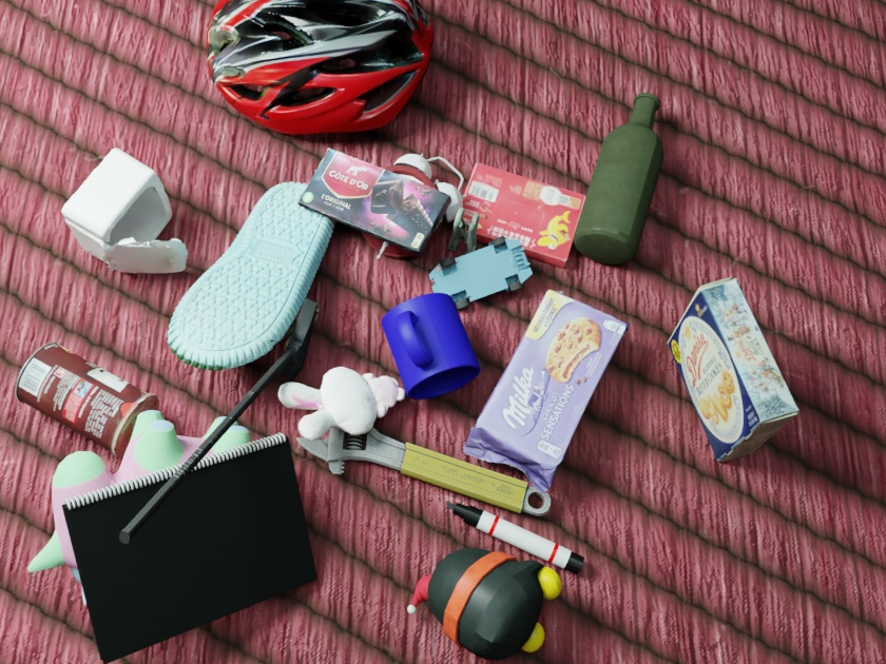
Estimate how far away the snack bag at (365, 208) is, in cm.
103.5
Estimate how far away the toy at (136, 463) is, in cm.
91.6
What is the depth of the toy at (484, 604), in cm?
90.2
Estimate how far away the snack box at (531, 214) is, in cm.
109.1
